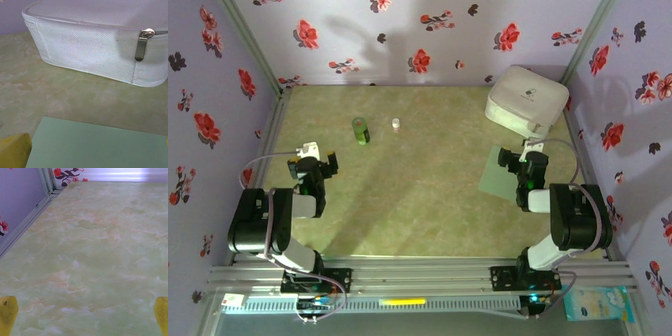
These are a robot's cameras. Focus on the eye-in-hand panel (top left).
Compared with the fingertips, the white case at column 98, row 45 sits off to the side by 0.2 cm to the right.
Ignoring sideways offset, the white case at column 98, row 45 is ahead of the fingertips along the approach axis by 12.7 cm.
